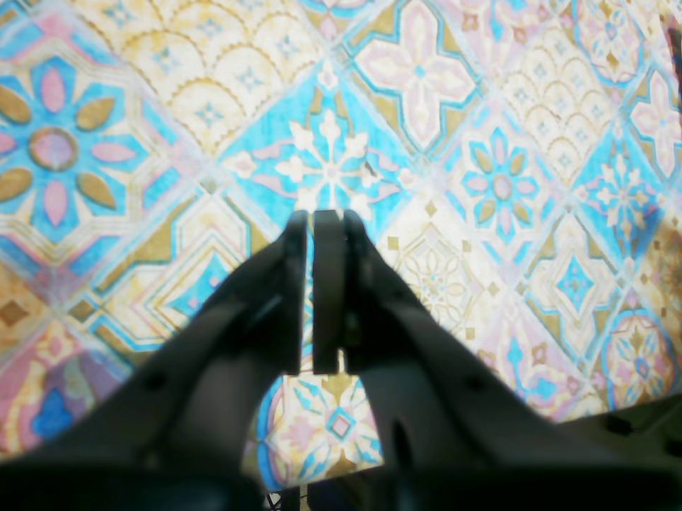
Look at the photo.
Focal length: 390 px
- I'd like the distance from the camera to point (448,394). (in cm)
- Point (448,394) appears at a camera distance of 6.1 centimetres.
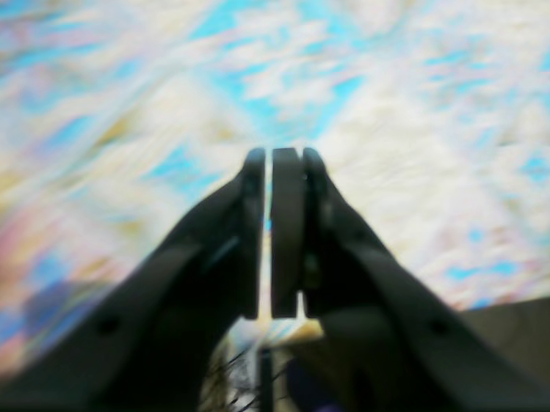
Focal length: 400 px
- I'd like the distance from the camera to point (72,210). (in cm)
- Point (72,210) appears at a camera distance of 18.0 centimetres.
